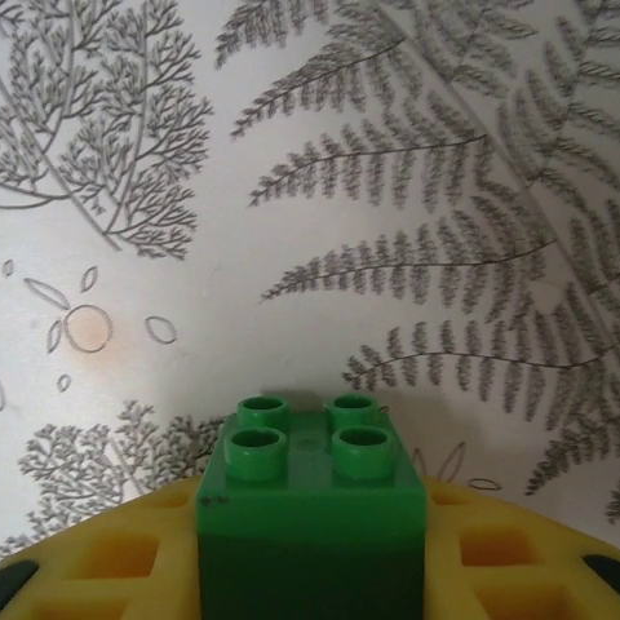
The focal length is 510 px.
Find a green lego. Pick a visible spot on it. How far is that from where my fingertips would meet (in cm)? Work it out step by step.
Where the fingertips would meet: at (308, 501), depth ≈ 9.3 cm
Green lego: at (314, 497), depth ≈ 6.7 cm
Forward = object depth - fingertip depth = 6.7 - 9.3 = -2.6 cm
Right of the fingertips ≈ 0.0 cm
Down from the fingertips ≈ -1.1 cm
Total distance = sqrt(forward^2 + right^2 + down^2) = sqrt((-2.6)^2 + 0.0^2 + (-1.1)^2) = 2.8 cm
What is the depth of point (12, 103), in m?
0.09
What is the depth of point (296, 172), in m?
0.09
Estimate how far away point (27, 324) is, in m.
0.10
